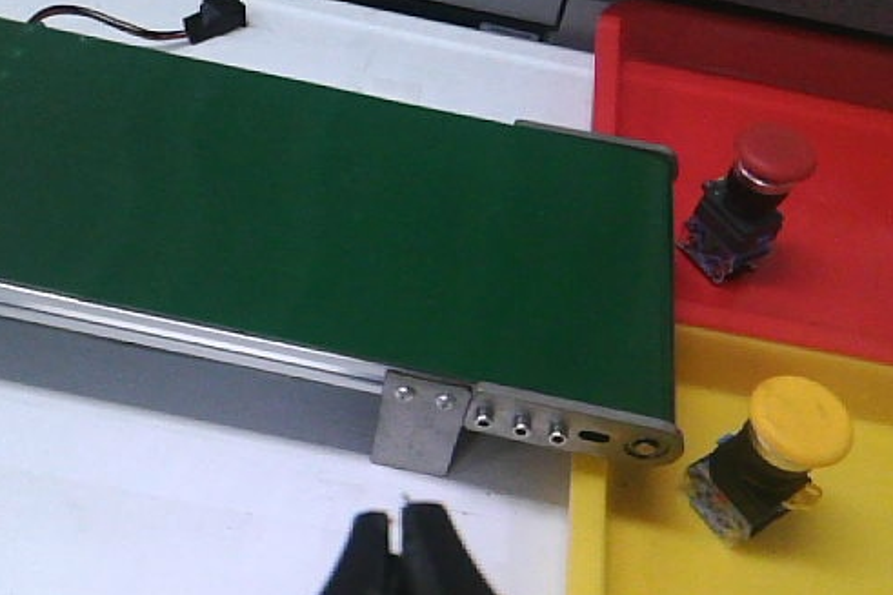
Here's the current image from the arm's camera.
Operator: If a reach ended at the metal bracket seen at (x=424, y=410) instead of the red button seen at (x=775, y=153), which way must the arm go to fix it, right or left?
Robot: Right
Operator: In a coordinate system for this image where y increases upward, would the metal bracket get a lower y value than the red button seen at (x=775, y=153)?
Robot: Yes
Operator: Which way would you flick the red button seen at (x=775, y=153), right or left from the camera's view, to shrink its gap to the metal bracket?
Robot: Left
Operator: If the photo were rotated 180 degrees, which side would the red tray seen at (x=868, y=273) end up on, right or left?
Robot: Left
